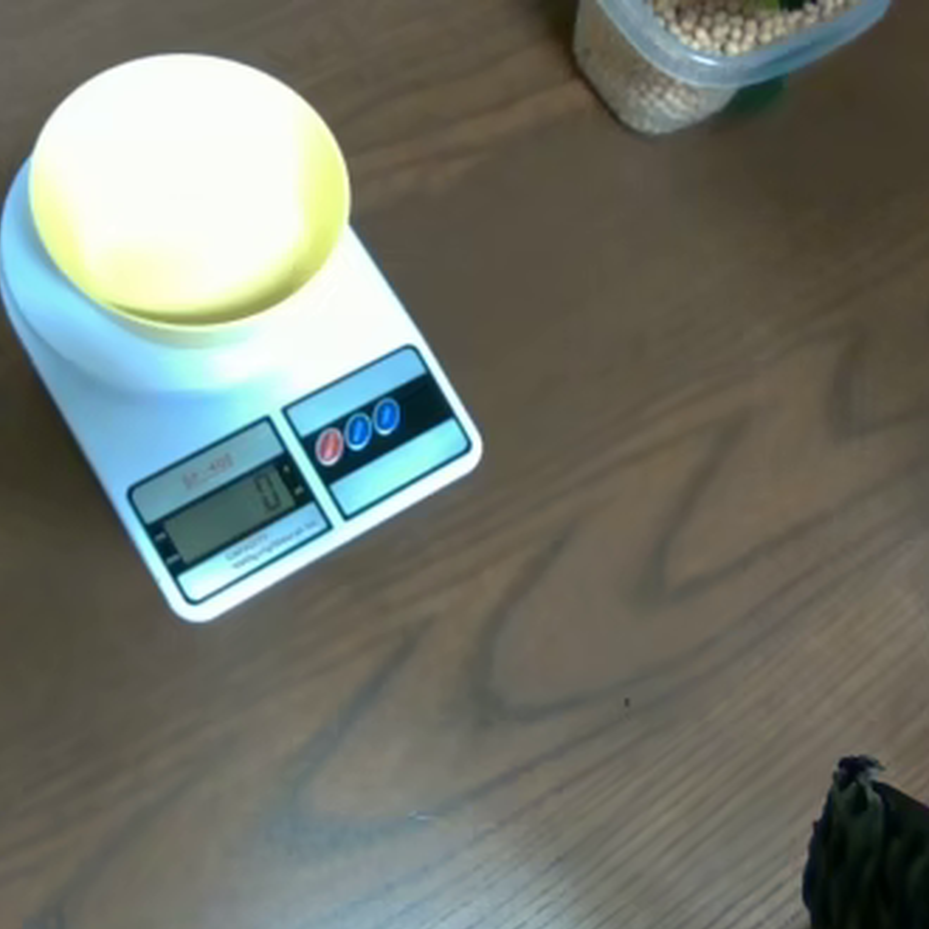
Operator: Figure out the distance from the fingertips to the bowl @ (x=190, y=192). Give it in m.
Robot: 0.34 metres
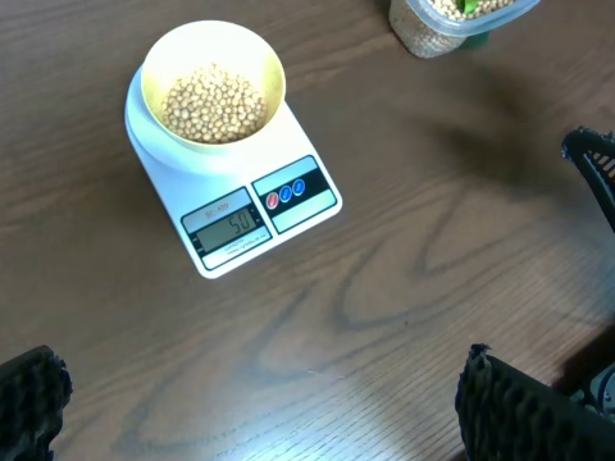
Operator: Figure out the distance from the fingertips to the grey display @ (x=227, y=227). Give it in m.
Robot: 0.29 metres
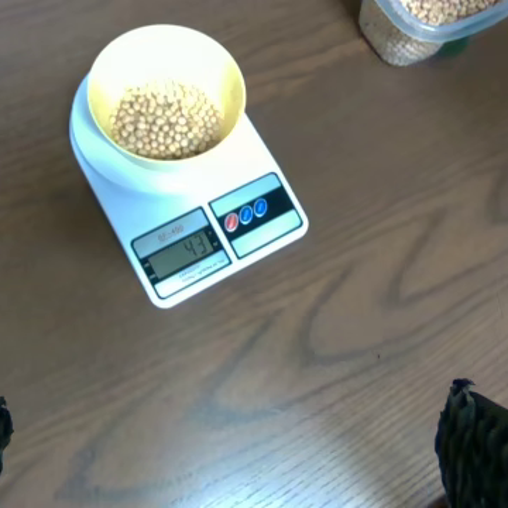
Operator: Figure out the distance from the fingertips to the pale yellow bowl @ (x=105, y=78). Give it in m.
Robot: 0.33 metres
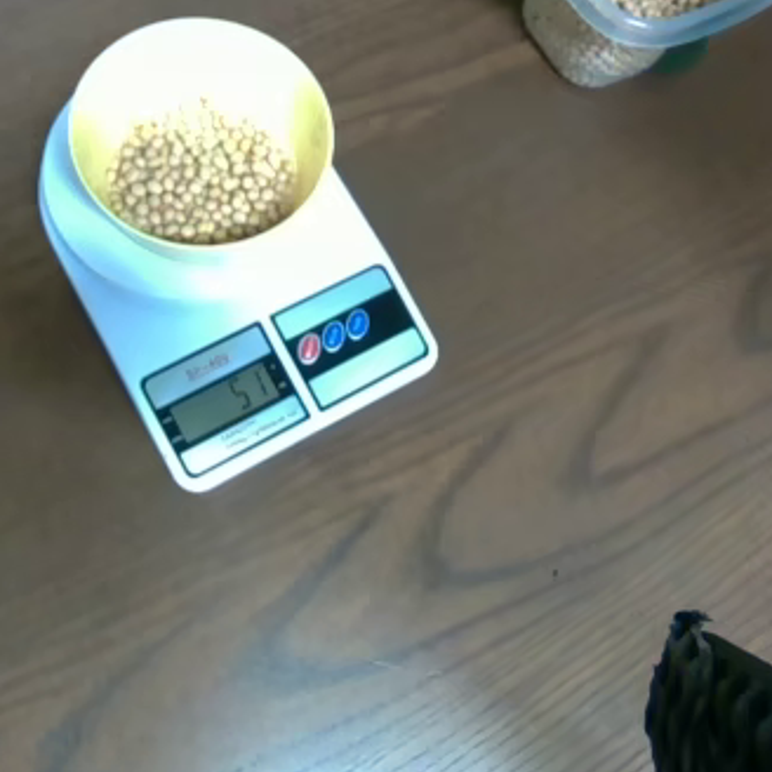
Operator: Figure out the distance from the fingertips to the pale yellow bowl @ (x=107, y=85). Give it in m.
Robot: 0.33 metres
